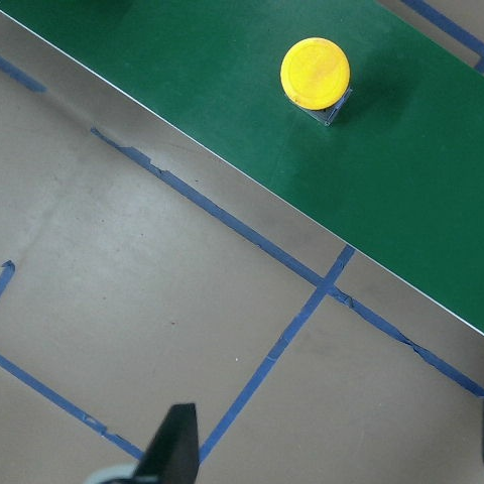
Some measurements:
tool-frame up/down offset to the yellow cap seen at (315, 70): Up 139 mm.
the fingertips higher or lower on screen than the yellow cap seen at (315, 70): Lower.
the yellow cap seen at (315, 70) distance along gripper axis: 108 mm.
